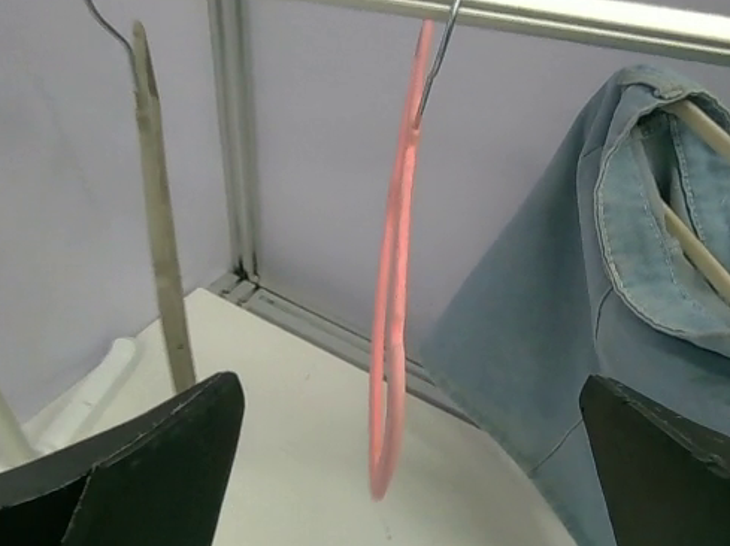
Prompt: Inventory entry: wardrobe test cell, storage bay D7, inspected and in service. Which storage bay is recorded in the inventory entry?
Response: Storage bay D7.

Prompt: In the approach direction, what's the distance between the fingertips and the rail at x=617, y=14? (in millimeters) A rough figure will do.
Response: 183 mm

Prompt: Which way should I jog the tool to line it up with the rail at x=617, y=14, left or right?
Response: right

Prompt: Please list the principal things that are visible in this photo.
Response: The photo shows clothes hangers, a blue denim garment, metal framing, pale panels and two dark gripper fingers.

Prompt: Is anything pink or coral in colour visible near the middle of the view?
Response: Yes, a pink object is visible near the middle of the view.

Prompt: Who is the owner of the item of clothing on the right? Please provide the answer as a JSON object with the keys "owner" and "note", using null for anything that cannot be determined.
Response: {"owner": null, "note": "The owner cannot be determined from the photo."}

